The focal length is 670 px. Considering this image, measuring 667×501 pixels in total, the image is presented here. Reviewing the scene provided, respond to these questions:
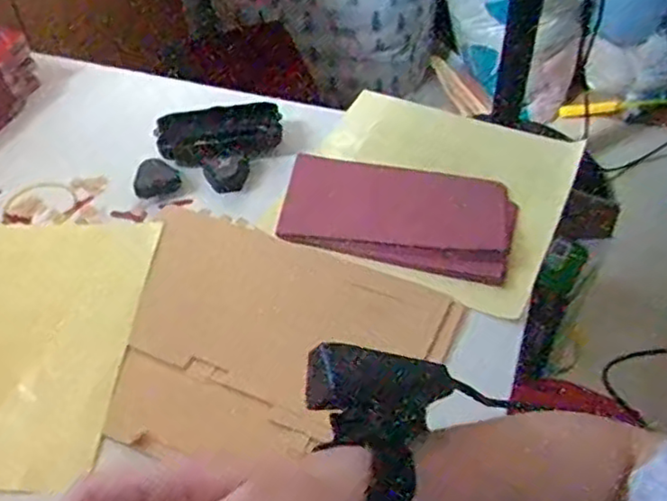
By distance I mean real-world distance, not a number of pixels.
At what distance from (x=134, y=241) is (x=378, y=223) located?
0.197 meters

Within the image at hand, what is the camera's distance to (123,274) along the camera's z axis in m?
0.517

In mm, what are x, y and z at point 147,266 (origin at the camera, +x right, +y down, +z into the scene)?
(-144, 12, 523)

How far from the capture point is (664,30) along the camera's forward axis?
1336 millimetres

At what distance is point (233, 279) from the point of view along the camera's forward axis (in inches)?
20.08

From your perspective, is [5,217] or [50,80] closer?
[5,217]

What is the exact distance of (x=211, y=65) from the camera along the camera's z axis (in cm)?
161.3

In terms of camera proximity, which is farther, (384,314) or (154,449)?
(384,314)

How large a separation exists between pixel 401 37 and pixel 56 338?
3.842 feet

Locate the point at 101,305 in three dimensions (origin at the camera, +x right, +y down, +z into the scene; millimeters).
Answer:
(-171, 41, 495)

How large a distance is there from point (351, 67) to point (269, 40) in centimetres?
19.8

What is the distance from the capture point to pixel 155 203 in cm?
57.6

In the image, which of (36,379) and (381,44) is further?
(381,44)

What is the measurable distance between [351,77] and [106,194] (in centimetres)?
106.2

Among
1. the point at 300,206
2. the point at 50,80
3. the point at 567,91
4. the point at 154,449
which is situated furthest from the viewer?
the point at 567,91

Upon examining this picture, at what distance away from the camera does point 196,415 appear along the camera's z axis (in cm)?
43.7

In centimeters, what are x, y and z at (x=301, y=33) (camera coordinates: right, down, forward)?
(-7.1, -48.3, 150.2)

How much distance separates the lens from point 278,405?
0.439 meters

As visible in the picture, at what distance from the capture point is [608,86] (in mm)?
1462

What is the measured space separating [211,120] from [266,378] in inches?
10.86

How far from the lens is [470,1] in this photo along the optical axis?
1.384 metres

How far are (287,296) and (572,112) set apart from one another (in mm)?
1193

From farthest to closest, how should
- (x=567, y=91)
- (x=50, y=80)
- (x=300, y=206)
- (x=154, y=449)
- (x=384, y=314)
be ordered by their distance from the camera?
1. (x=567, y=91)
2. (x=50, y=80)
3. (x=300, y=206)
4. (x=384, y=314)
5. (x=154, y=449)
